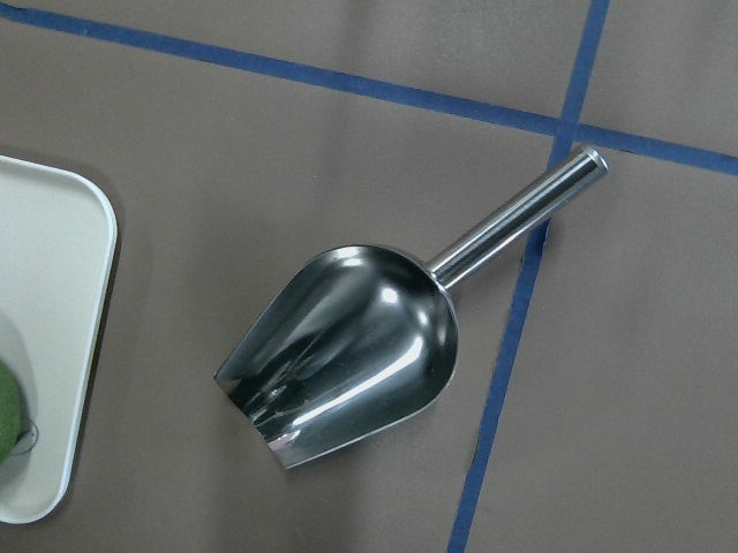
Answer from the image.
Can you measure the spot at pixel column 179, row 112 to the spot at pixel column 657, row 122 (centimeters)?
27.1
What is the distance between the camera and the spot at pixel column 179, row 112 (centimeters)?
31.3
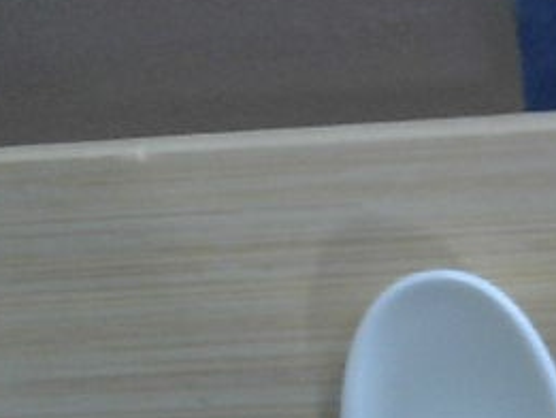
Can you measure the spot at pixel column 122, row 28 to the spot at pixel column 522, row 77 (centimeters)?
6.5
What is the distance between the camera and the spot at pixel column 122, row 28 (centimeters)?
16.3
